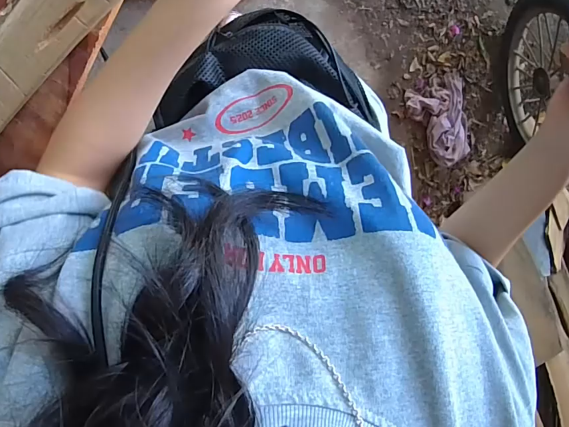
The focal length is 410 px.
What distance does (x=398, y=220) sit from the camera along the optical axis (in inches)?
9.20

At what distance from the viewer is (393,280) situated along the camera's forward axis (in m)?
0.221

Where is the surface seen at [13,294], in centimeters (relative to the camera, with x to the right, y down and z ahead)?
(-12.3, 4.2, 15.7)

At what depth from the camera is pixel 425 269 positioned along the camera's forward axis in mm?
220

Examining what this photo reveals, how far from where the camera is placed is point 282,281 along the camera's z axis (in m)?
0.223

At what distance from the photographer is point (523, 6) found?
108.7 centimetres

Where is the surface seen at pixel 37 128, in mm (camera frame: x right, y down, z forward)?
(-246, -83, 347)

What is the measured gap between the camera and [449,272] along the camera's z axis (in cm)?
23.0

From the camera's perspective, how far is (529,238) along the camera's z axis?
1.497 m

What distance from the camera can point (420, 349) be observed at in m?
0.203

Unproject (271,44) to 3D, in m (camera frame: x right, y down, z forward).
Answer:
(-0.007, -0.157, 0.361)

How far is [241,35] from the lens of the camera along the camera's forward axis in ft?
1.180

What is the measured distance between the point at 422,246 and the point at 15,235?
0.244 m
